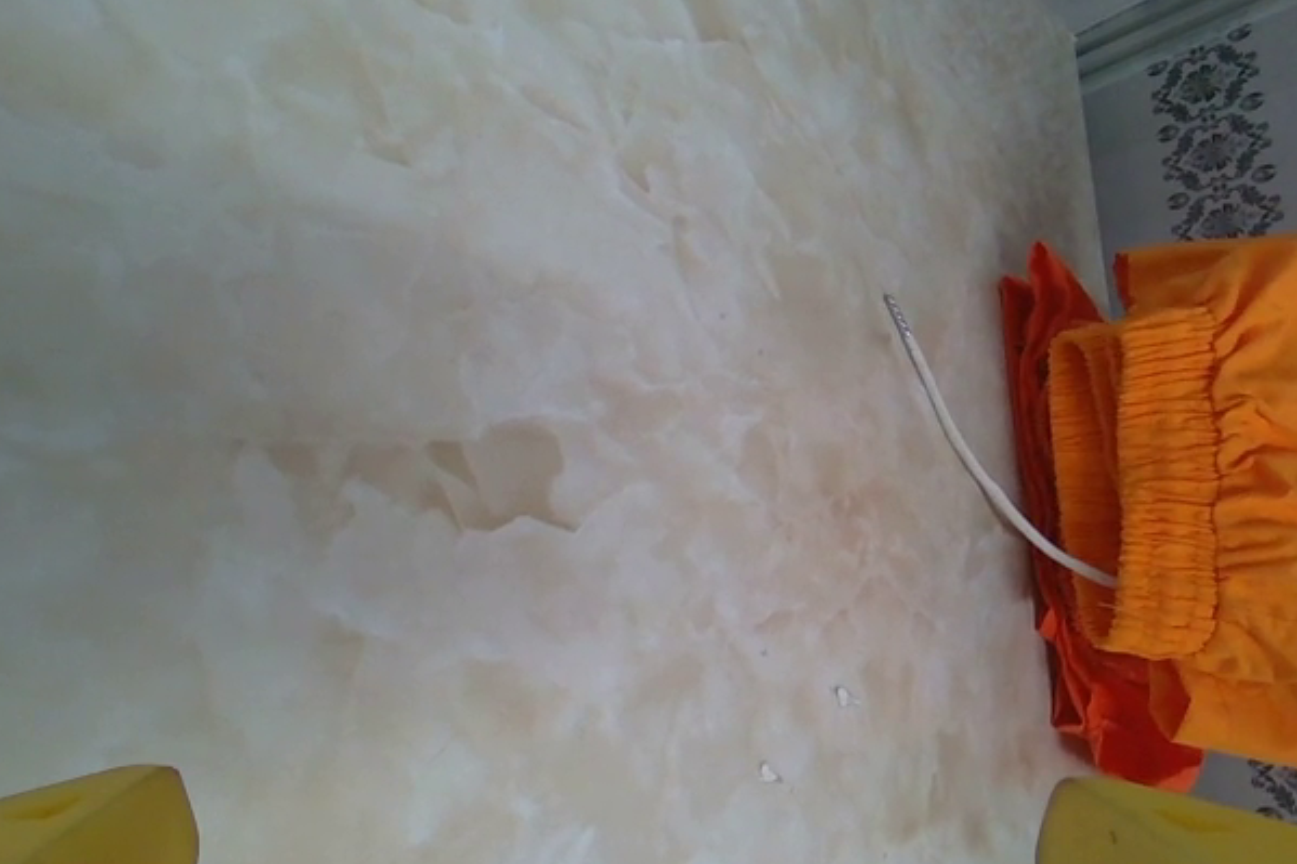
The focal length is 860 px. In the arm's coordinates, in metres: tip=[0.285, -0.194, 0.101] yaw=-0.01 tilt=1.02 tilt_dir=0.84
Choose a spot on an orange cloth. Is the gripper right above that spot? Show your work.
Orange cloth: at (1183, 401)
Going straight down, the gripper lands at: (257, 773)
Offset right in the picture: about 0.361 m
Offset up in the picture: about 0.147 m
Picture right, in the arm's axes = (cos(yaw), sin(yaw)) = (cos(-0.01), sin(-0.01)) = (1.000, -0.010)
Picture up, in the arm's axes = (-sin(yaw), cos(yaw)) = (0.010, 1.000)
Move = offset right * picture right + offset up * picture up = 0.361 * (1.000, -0.010) + 0.147 * (0.010, 1.000) = (0.362, 0.143) m
Goal = tip + move = (0.285, -0.194) + (0.362, 0.143) = (0.647, -0.051) m
Distance to move = sqrt(0.362^2 + 0.143^2) = 0.389 m
Lined up (within 0.02 m)? 0.389 >= 0.02, so no
